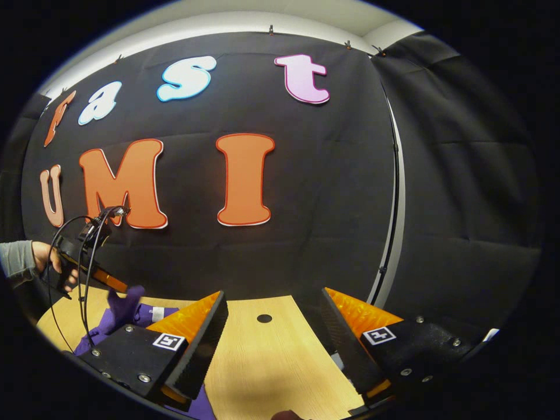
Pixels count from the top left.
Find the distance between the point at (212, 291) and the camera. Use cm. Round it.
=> 63 cm.
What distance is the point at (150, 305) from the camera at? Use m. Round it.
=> 0.53 m.
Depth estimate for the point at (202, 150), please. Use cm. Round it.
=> 47 cm.
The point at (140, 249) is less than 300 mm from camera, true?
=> No.
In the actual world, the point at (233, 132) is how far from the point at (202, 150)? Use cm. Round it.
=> 11 cm.
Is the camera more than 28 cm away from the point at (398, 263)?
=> Yes.
